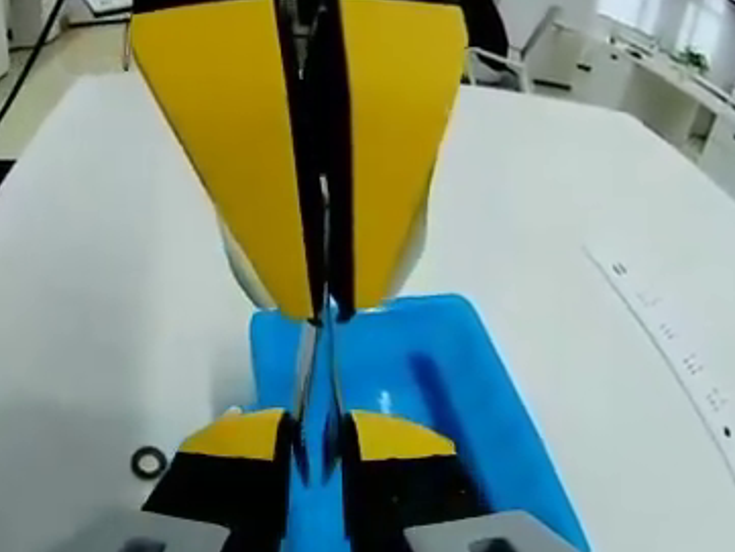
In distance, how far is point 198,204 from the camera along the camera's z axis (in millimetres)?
337

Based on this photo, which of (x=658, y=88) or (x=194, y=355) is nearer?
(x=194, y=355)

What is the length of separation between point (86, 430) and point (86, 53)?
374.8 cm

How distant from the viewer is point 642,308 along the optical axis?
34.5 cm

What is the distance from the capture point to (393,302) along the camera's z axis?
230 millimetres

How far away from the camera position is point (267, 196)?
5.5 centimetres

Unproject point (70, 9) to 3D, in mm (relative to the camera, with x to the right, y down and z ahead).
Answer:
(-2932, -2584, 2898)

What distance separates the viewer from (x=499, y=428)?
19.8 cm

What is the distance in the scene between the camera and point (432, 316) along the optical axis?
0.786ft

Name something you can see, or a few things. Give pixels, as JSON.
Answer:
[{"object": "tweezers", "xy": [306, 381]}]

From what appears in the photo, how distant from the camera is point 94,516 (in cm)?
15.4

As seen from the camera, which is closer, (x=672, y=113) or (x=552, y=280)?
(x=552, y=280)

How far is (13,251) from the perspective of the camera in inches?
9.86

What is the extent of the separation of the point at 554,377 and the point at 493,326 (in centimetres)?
5.9

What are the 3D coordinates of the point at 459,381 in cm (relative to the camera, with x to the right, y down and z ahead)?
(5.2, 6.0, 23.4)

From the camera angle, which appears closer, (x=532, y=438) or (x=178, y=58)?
(x=178, y=58)

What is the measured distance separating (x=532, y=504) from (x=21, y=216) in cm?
41.3

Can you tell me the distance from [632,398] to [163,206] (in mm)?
401
